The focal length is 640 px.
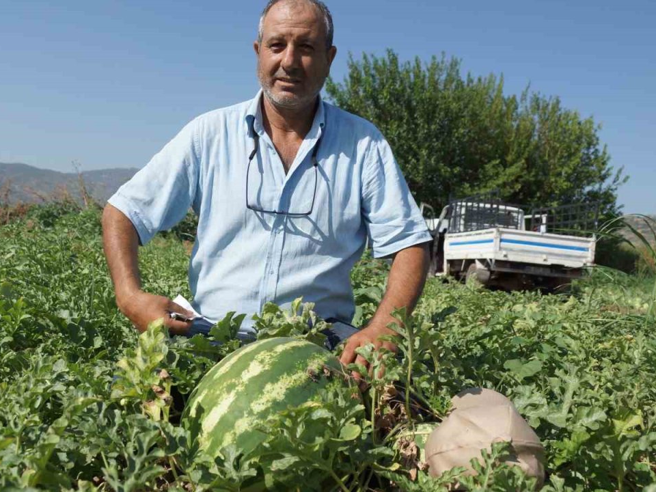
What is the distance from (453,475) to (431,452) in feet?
0.52

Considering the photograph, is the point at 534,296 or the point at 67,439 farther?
the point at 534,296

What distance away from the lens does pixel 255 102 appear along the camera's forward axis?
311 cm

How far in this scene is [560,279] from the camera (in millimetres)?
14634

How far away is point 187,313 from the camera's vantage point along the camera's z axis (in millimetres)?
2355

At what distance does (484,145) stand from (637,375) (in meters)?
29.9

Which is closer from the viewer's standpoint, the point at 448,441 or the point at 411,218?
the point at 448,441

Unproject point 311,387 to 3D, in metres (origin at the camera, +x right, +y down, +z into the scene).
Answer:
(-0.05, 0.40, 1.83)

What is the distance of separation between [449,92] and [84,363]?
28611 mm

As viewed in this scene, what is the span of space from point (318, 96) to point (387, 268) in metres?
7.46

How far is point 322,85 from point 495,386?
65.1 inches

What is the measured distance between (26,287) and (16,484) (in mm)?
3230

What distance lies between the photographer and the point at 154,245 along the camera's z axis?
12.1 metres

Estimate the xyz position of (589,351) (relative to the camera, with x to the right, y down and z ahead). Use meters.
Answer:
(1.14, 0.46, 2.88)

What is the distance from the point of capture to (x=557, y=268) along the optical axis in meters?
14.2

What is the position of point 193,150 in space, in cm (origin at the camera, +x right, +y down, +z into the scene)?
(-64, -45, 301)

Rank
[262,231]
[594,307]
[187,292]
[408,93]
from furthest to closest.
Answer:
[408,93] → [187,292] → [594,307] → [262,231]

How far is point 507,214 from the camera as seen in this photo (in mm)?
16509

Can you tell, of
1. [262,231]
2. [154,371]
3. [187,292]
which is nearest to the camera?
[154,371]

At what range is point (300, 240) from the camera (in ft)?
9.63

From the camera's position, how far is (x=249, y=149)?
3034 millimetres

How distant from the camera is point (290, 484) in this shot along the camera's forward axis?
5.03 feet

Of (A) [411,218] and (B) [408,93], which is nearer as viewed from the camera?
(A) [411,218]
